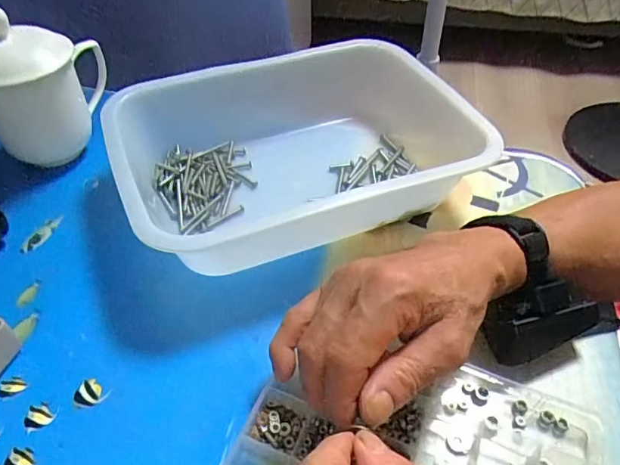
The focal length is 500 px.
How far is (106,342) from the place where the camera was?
1.112ft

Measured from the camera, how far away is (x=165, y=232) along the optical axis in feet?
1.321

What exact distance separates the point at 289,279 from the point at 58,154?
0.840 ft

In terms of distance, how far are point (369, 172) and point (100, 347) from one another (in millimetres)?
267

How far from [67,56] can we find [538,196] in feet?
1.424

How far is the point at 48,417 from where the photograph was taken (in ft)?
0.989

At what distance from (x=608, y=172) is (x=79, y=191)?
128.7cm

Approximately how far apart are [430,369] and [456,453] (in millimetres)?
77

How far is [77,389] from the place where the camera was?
31.3cm

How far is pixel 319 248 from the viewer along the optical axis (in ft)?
1.295

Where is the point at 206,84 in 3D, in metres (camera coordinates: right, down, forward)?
(-0.097, -0.138, 0.463)

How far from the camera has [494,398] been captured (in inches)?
12.20

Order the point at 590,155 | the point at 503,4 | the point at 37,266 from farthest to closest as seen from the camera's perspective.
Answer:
1. the point at 503,4
2. the point at 590,155
3. the point at 37,266

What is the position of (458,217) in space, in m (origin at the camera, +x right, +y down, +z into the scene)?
(0.128, -0.013, 0.431)

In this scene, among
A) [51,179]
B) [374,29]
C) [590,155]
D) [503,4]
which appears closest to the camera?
[51,179]

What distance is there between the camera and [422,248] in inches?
11.71

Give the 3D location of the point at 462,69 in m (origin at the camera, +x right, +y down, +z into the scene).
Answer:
(0.435, -0.467, 1.429)

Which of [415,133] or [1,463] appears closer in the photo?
[1,463]

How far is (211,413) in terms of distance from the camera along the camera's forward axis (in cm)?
30.8

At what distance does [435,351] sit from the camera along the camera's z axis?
248 millimetres

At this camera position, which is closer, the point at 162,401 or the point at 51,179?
the point at 162,401

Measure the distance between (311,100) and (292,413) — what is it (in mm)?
314
